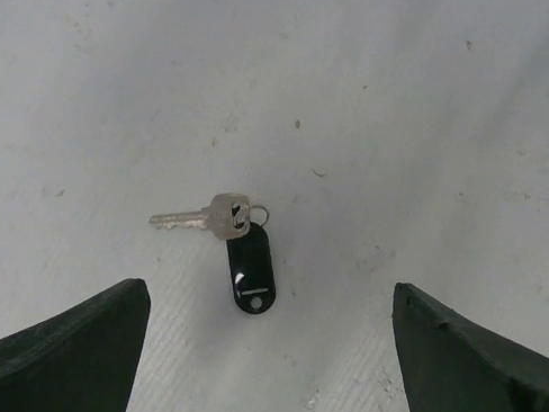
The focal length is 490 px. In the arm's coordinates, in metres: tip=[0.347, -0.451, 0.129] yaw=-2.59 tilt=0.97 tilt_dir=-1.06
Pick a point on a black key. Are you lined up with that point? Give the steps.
Black key: at (250, 252)
Going straight down, the gripper lands at: (267, 284)
Error right in the picture ≈ -0.009 m
Error up in the picture ≈ 0.016 m
Picture right, in the arm's axes = (cos(yaw), sin(yaw)) = (cos(-2.59), sin(-2.59)) = (-0.852, -0.524)
Picture up, in the arm's axes = (-sin(yaw), cos(yaw)) = (0.524, -0.852)
Move = error right × picture right + error up × picture up = -0.009 × (-0.852, -0.524) + 0.016 × (0.524, -0.852) = (0.016, -0.009) m
New position = tip + move = (0.347, -0.451) + (0.016, -0.009) = (0.363, -0.460) m
Length of the move = √(0.016² + (-0.009)²) = 0.018 m
Lined up (within 0.02 m)? 0.018 < 0.02, so yes
